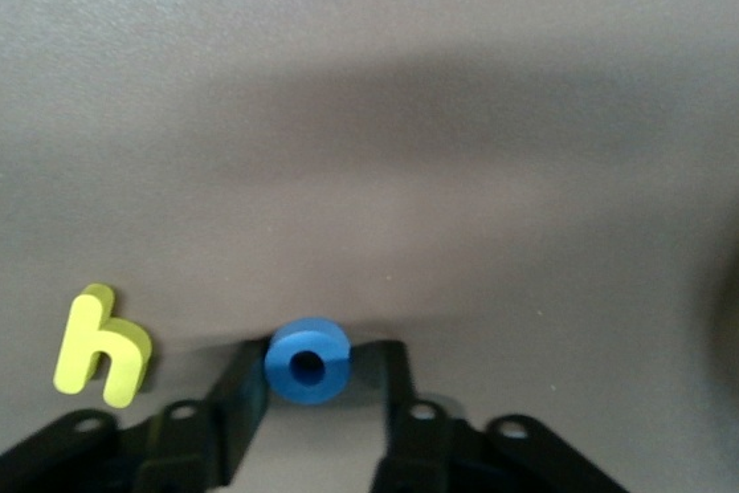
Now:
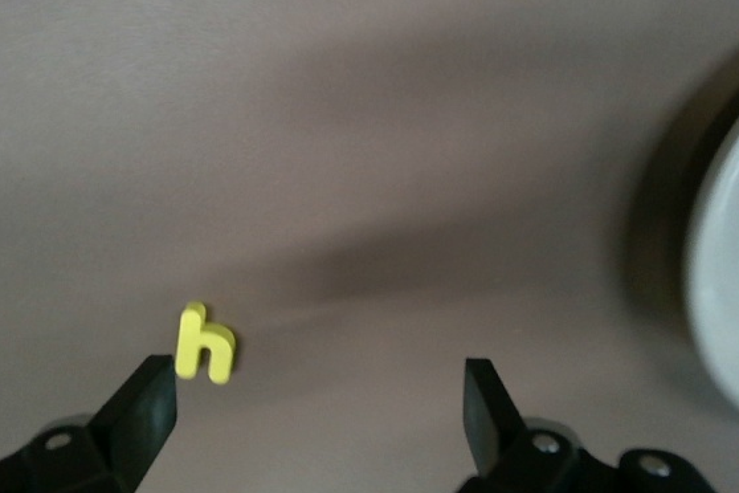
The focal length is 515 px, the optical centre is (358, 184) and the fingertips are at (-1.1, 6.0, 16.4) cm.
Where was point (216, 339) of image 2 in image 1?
[122, 343]
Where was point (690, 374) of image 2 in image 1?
out of view
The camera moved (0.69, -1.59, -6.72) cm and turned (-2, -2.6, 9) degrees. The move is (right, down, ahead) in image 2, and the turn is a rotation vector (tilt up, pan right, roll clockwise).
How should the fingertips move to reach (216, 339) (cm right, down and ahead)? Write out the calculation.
Same point in image 1: (122, 343)
Lens distortion: small
Corrected for the turn = (122, 343) rotated by (2, 2.6, -9) degrees = (177, 353)
Disparity in x = 177 - 216 = -39 px
Pixels from centre = 177 - 358 = -181 px
Depth = (focal length · move right - pixels from centre · move ahead) / disparity = (515 · 0.69 - (-181) · (-6.72)) / (-39) = (355.35 - 1216.32) / (-39) = -860.97 / (-39) = 22.1 cm
Right of the camera = (x - centre x) · depth / focal length = (216 - 358) · 22.1 / 515 = -6.1 cm
Down from the camera = (y - centre y) · depth / focal length = (339 - 184) · 22.1 / 515 = 6.7 cm
From the fingertips = (right, down, depth) - fingertips = (-6.1, 6.7, 22.1) - (-1.1, 6.0, 16.4) = (-5.0, 0.7, 5.7) cm
Is that point where the fingertips would close? no
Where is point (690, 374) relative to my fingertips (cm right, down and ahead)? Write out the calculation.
Same point in image 1: out of view, so can't triangulate
Estimated depth ≈ 23.2 cm
Right of the camera ≈ 15.2 cm
Down from the camera ≈ 8.7 cm
From the fingertips = (right, down, depth) - fingertips = (15.2, 8.7, 23.2) - (-1.1, 6.0, 16.4) = (16.3, 2.7, 6.8) cm
Is that point where the fingertips would close? no
